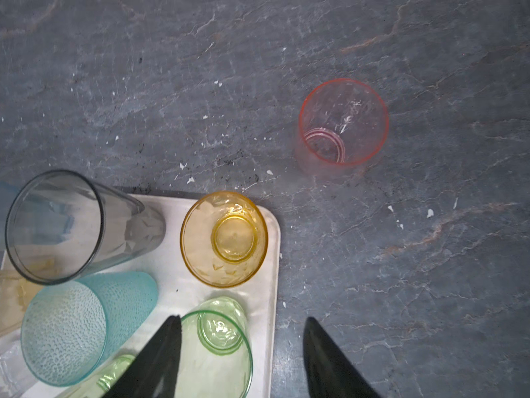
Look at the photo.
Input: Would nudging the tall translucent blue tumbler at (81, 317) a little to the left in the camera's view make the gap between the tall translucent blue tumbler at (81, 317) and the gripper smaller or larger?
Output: larger
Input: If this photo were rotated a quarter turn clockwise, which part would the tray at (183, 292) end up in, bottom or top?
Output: top
